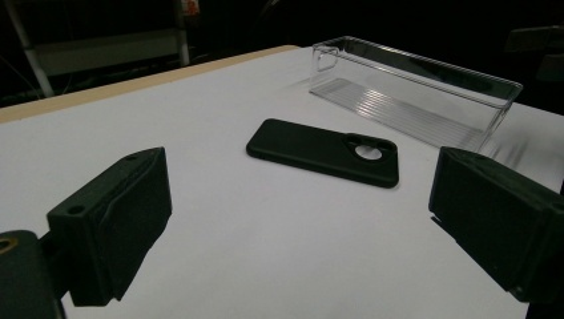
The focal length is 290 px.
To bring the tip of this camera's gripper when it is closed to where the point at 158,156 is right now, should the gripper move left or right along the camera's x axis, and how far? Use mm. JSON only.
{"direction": "left", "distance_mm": 47}

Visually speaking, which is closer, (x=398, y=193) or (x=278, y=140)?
(x=398, y=193)

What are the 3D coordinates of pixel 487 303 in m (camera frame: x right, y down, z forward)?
(0.145, 0.102, 0.203)

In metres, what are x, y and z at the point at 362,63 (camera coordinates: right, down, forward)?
(0.108, -0.131, 0.389)

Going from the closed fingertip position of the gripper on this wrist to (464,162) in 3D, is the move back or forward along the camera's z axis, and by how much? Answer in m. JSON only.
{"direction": "back", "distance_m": 0.028}

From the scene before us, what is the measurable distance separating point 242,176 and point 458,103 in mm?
260

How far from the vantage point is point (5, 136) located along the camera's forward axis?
0.322 m

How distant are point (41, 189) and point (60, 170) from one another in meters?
0.027

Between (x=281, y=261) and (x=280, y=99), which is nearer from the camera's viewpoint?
(x=281, y=261)

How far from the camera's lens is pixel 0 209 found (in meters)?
0.240

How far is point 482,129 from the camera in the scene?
0.333 m

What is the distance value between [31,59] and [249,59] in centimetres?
123.7

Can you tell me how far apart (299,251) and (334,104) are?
27.5 centimetres

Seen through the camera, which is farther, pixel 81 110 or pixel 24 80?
pixel 24 80

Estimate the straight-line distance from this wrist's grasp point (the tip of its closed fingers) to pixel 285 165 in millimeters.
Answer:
203

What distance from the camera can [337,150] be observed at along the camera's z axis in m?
0.325

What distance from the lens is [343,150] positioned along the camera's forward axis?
325mm

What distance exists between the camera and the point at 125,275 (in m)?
0.070

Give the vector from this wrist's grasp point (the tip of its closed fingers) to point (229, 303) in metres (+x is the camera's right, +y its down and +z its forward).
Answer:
(-0.045, 0.094, 0.079)

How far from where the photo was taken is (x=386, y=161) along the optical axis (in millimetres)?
315

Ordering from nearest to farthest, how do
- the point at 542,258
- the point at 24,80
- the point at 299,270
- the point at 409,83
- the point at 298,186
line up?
1. the point at 542,258
2. the point at 299,270
3. the point at 298,186
4. the point at 409,83
5. the point at 24,80

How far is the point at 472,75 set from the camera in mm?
389

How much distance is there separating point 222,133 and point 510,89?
1.192 feet

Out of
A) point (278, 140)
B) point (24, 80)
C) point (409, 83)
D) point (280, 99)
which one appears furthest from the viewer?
point (24, 80)

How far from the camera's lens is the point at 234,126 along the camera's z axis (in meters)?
0.371

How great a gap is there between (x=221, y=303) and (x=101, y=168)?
19.4 centimetres

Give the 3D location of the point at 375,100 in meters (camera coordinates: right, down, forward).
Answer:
(0.131, -0.084, 0.405)
